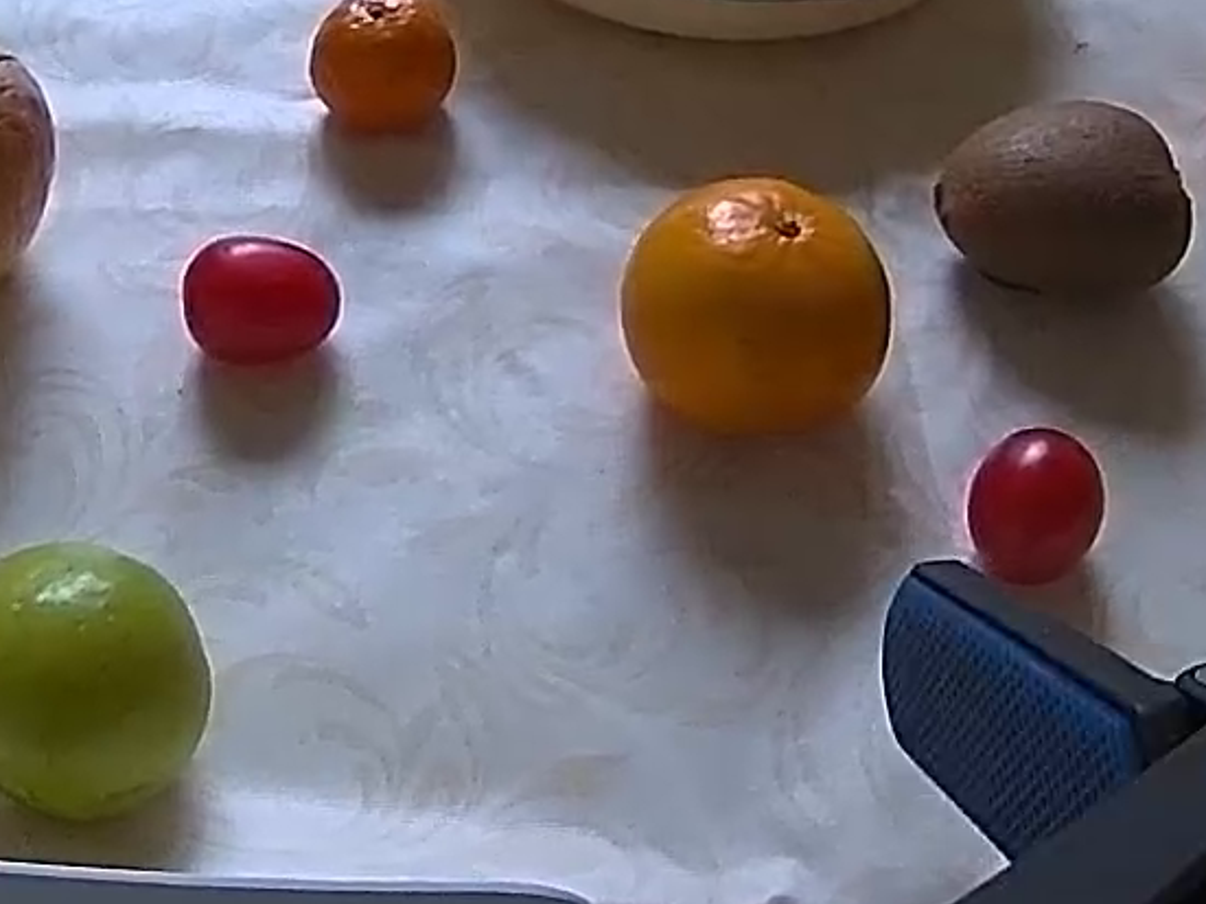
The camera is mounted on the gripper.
The orange fruit at pixel (754, 307) width in centimetres? -> 5.7
Estimate how far the green round fruit at pixel (60, 664) lies from the orange fruit at pixel (754, 307) in the physical scene. I need it in centimetres. -> 15.2
